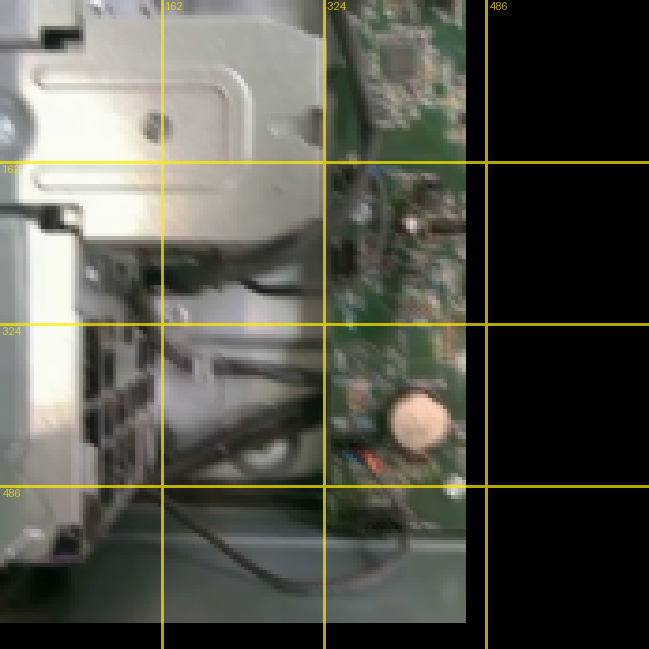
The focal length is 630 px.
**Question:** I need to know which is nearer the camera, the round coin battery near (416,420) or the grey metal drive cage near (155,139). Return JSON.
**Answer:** {"result": "grey metal drive cage"}

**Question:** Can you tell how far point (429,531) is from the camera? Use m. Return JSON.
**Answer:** {"result_m": 0.216}

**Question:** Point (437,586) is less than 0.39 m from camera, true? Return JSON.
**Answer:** {"result": true}

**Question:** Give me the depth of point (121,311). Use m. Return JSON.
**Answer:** {"result_m": 0.178}

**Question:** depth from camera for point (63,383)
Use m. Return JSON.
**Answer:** {"result_m": 0.141}

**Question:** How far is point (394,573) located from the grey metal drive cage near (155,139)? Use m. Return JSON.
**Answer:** {"result_m": 0.146}

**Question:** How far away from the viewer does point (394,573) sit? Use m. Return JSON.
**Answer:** {"result_m": 0.189}

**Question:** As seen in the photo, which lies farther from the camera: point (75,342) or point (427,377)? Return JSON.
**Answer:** {"result": "point (427,377)"}

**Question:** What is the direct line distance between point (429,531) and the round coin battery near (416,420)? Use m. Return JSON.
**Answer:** {"result_m": 0.043}

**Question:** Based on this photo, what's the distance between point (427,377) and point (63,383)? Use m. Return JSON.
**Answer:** {"result_m": 0.128}

